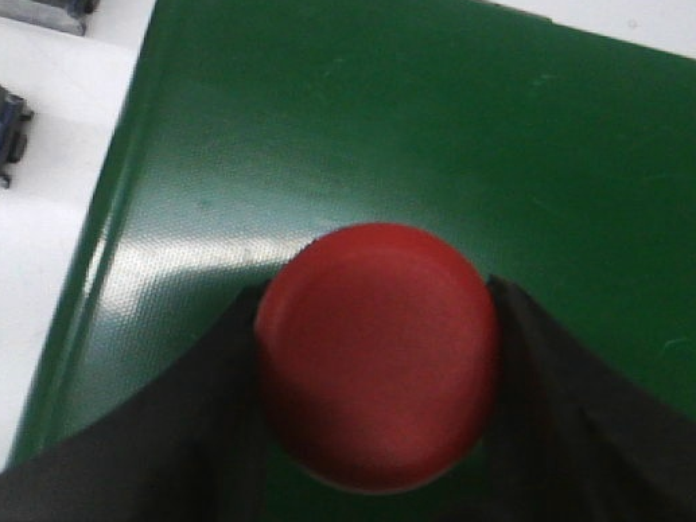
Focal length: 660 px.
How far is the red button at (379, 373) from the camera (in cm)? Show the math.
Actual size ≈ 4.2 cm
Endpoints: (369, 225), (388, 491)
Apparent size = √((388 − 369)² + (491 − 225)²) = 267 px
Depth = focal length × actual size / apparent size = 660 × 4.2 / 267 = 10.4 cm
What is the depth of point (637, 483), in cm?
6.5
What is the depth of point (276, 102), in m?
0.177
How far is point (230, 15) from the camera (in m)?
0.179
